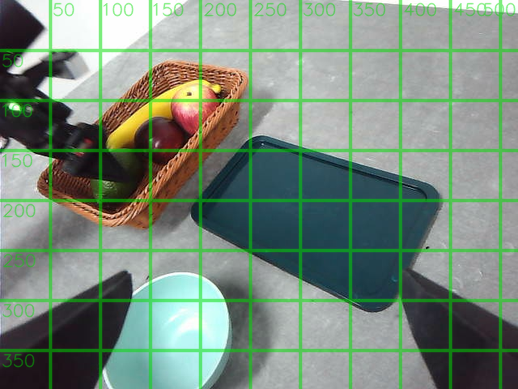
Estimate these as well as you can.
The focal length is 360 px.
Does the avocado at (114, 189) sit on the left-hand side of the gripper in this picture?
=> Yes.
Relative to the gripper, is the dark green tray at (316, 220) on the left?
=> No.
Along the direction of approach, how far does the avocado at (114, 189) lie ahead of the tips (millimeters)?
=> 340
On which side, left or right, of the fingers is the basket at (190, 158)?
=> left
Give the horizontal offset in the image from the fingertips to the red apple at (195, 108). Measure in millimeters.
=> left by 96
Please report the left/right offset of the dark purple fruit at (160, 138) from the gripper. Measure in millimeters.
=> left by 141
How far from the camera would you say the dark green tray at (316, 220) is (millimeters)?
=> 420
